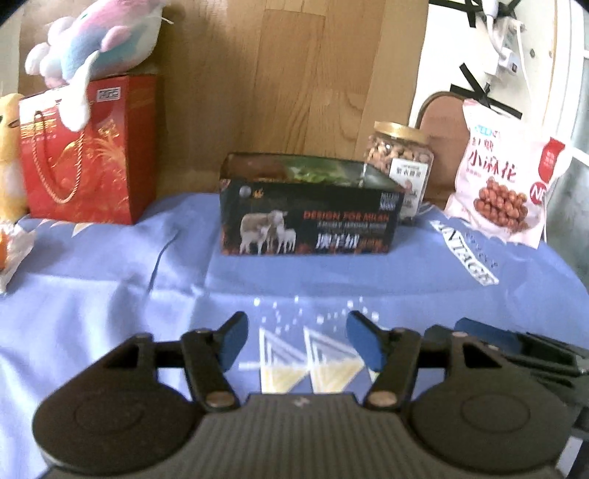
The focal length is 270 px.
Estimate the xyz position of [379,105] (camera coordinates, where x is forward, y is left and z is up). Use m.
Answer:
(0.386, -0.127, 0.240)

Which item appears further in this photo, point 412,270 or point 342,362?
point 412,270

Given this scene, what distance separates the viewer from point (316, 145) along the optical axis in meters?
0.418

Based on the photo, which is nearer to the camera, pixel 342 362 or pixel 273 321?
pixel 342 362

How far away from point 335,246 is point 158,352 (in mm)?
240

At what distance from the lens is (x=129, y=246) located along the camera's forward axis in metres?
0.259

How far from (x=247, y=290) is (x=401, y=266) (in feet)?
0.580

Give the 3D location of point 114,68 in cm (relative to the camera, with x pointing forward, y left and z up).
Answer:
(20.3, 21.4, 21.1)

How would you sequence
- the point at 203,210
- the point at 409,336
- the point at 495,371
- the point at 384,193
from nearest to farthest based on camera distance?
1. the point at 495,371
2. the point at 409,336
3. the point at 384,193
4. the point at 203,210

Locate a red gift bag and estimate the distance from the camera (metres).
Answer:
[85, 147], 0.237 metres

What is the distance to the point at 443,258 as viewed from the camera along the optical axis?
13.05 inches

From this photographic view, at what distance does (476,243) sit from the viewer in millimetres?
363

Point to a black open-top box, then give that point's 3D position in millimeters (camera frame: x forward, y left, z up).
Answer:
[309,221], at (278, -9, 32)

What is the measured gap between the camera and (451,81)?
0.365 metres

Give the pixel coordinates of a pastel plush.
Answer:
[96, 41]

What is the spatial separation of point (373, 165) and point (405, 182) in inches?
2.05

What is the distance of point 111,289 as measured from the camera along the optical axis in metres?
0.201

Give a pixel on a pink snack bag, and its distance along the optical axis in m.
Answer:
[504, 184], 0.363 m

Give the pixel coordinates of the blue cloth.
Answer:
[110,295]

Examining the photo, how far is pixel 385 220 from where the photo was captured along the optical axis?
0.973 ft

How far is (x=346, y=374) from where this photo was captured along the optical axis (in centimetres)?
18.3

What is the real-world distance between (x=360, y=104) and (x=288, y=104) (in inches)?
4.52
